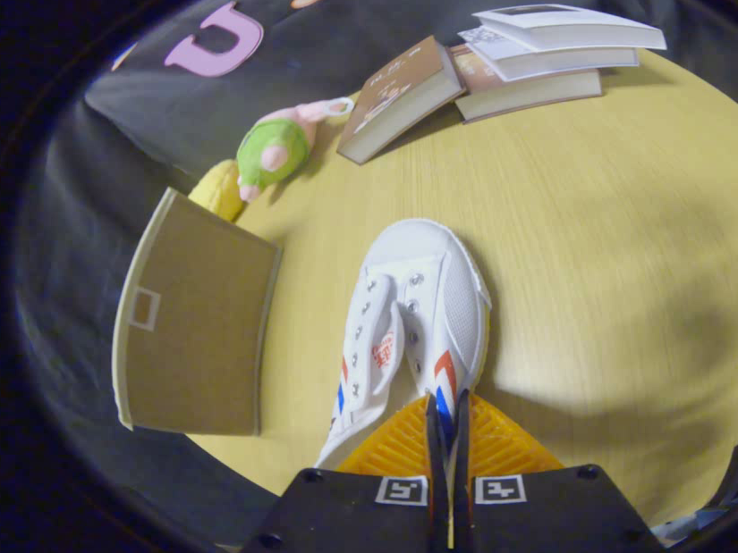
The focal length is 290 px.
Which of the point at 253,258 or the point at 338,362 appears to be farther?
the point at 253,258

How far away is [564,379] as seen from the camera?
13.4 centimetres

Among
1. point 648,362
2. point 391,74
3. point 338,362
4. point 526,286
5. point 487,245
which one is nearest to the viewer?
point 648,362

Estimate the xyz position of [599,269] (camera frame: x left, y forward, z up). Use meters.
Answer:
(-0.143, 0.143, 0.007)

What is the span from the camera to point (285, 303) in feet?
1.09

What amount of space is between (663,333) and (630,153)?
166mm

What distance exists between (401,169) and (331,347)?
0.705 feet

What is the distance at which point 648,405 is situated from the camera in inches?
3.63

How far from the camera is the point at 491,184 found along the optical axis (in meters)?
0.22

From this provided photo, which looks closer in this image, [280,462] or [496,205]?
[496,205]

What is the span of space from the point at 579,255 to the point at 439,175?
15.5 centimetres

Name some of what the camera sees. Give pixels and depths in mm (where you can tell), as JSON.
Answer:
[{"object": "brown cardboard storage box", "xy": [190, 321]}, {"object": "single white canvas low-top shoe", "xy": [418, 312]}, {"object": "pale yellow wood-grain counter", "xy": [632, 249], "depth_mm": 131}]

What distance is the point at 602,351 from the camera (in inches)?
4.93

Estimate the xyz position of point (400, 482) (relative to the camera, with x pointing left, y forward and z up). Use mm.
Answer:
(-4, 65, -68)

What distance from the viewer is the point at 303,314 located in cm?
30.4

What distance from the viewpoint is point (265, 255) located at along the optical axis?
1.166 ft

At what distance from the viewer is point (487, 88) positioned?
21.7 centimetres

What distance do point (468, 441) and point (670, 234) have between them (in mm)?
194
